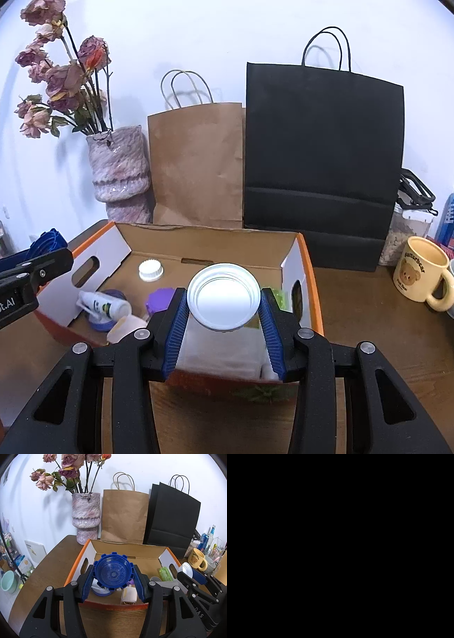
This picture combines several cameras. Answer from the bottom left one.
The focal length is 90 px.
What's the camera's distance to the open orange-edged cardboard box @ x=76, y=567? 201 millimetres
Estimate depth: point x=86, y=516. 313 millimetres
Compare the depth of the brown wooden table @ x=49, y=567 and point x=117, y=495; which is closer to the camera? the brown wooden table @ x=49, y=567
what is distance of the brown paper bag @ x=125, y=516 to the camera 357 millimetres
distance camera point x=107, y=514 378 millimetres
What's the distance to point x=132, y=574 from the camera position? 104 millimetres
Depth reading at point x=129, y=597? 168 millimetres
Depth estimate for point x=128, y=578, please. 104 millimetres
